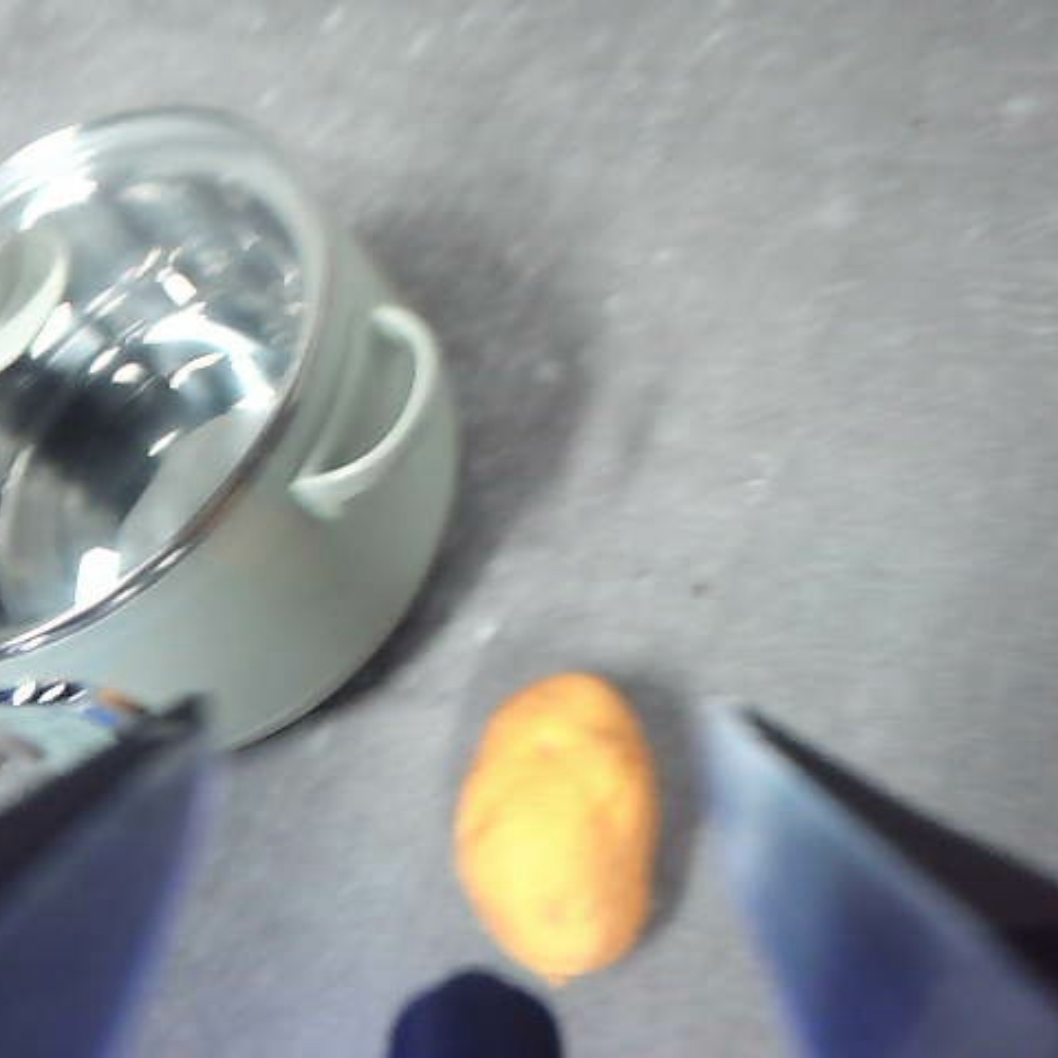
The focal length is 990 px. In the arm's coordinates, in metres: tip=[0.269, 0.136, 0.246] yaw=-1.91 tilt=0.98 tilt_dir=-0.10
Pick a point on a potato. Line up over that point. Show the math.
Potato: pixel (558, 823)
Spot straight below the gripper: (687, 983)
Error right in the image ≈ -0.027 m
Error up in the image ≈ 0.037 m
Image right, in the arm's axes = (cos(yaw), sin(yaw)) = (cos(-1.91), sin(-1.91)) = (-0.333, -0.943)
Image up, in the arm's axes = (-sin(yaw), cos(yaw)) = (0.943, -0.333)
Move = error right × image right + error up × image up = -0.027 × (-0.333, -0.943) + 0.037 × (0.943, -0.333) = (0.044, 0.013) m
Target = tip + move = (0.269, 0.136) + (0.044, 0.013) = (0.313, 0.149) m
Length of the move = √(0.044² + 0.013²) = 0.046 m
Already lined up (within 0.02 m)? 0.046 ≥ 0.02, so no
